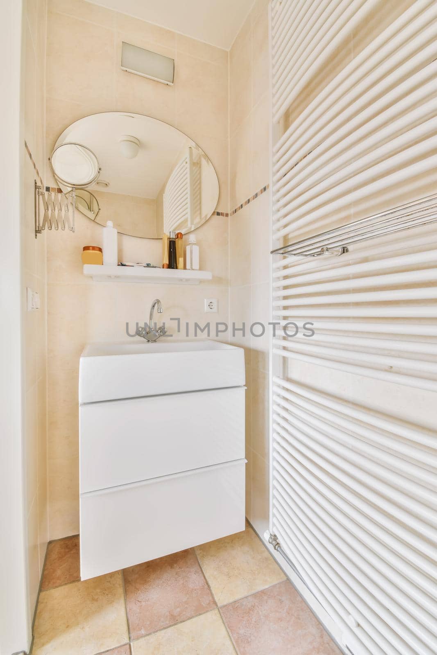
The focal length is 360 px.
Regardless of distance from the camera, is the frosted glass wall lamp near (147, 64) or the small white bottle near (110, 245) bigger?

The frosted glass wall lamp.

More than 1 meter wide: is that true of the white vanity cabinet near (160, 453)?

Nope.

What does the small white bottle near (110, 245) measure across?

0.06 meters.

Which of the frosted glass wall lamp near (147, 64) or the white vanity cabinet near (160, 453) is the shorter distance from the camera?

The white vanity cabinet.

